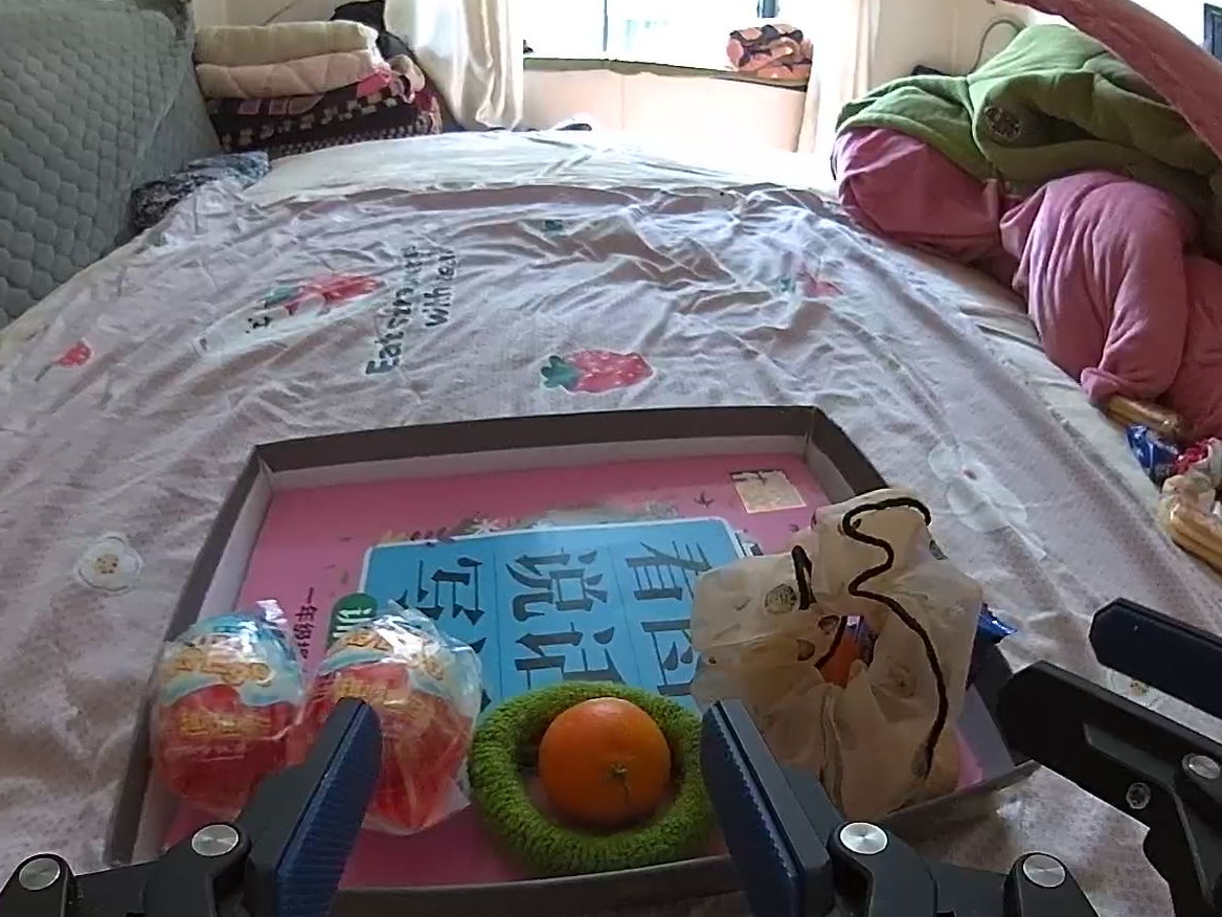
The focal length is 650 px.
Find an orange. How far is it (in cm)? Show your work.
Pixel: (606, 763)
Endpoints: (538, 762), (670, 762)
Size in pixels = 670 - 538 = 132 px
Actual size ≈ 3.8 cm
Distance from the camera = focal length * actual size / size in pixels = 650 * 3.8 / 132 = 18.7 cm
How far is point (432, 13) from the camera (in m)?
1.78
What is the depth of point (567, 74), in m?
2.18
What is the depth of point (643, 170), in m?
0.99
